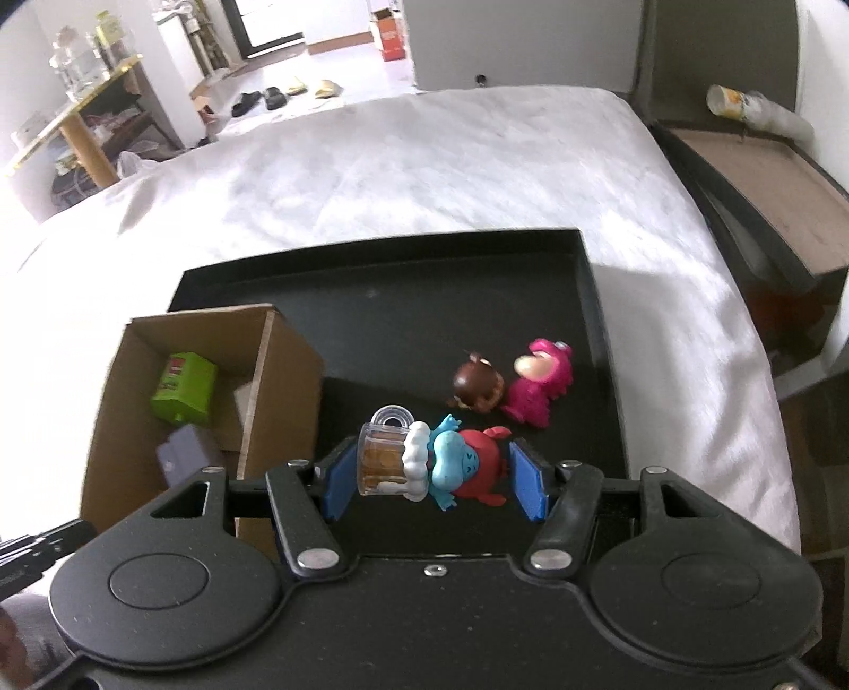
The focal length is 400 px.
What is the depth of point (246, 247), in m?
0.425
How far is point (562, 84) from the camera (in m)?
1.281
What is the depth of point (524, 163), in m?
0.433
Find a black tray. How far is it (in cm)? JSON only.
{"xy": [393, 312], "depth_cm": 33.9}
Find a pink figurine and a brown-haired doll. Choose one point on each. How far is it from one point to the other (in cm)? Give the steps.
Pink figurine: at (544, 370), depth ≈ 26.6 cm
Brown-haired doll: at (478, 386), depth ≈ 26.3 cm
Gap in the image plane ≈ 4.7 cm
Depth gap = 26.6 − 26.3 = 0.3 cm
Total distance = √(gap in the image plane² + depth gap²) = √(4.7² + 0.3²) = 4.7 cm
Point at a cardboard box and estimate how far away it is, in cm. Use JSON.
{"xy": [119, 477], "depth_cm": 22.2}
